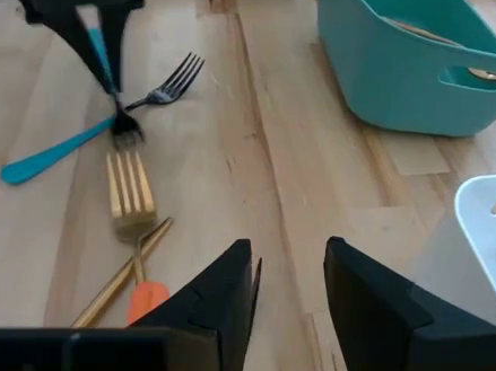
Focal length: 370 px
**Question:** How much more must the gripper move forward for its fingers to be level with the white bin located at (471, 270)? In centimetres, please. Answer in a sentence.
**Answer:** Along the tool axis, the white bin located at (471, 270) sits beyond the tool tip by 3.0 centimetres.

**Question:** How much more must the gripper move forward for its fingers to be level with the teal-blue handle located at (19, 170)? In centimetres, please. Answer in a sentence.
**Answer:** Along the tool axis, the teal-blue handle located at (19, 170) sits beyond the tool tip by 13.8 centimetres.

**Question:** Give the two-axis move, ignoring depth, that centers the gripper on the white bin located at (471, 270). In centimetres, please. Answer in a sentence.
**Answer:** Before approaching the white bin located at (471, 270), the arm must first move 7.6 centimetres to the right and 2.6 centimetres down.

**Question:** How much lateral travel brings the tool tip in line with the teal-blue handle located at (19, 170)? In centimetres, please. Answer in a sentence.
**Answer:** The arm's lateral step to align the jaws with the teal-blue handle located at (19, 170) is 17.0 centimetres to the left.

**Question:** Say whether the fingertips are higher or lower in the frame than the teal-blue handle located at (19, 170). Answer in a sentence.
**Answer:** The fingertips are lower in the frame.

